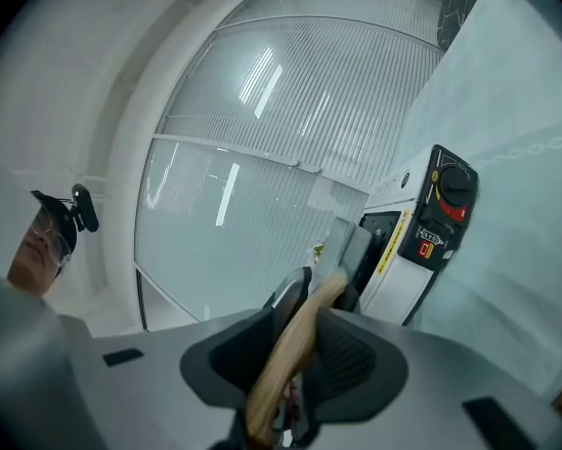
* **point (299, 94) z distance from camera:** 62.0 centimeters
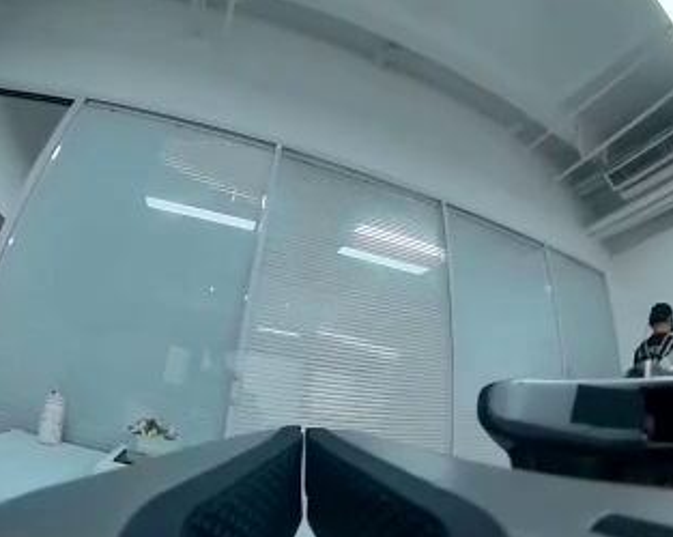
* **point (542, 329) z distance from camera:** 211.9 centimeters
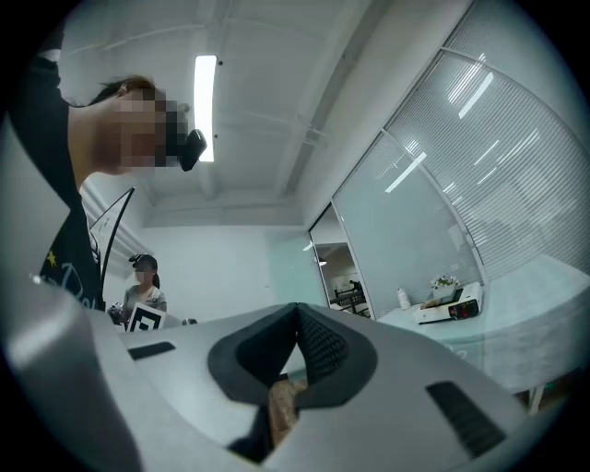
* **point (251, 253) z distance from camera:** 229.0 centimeters
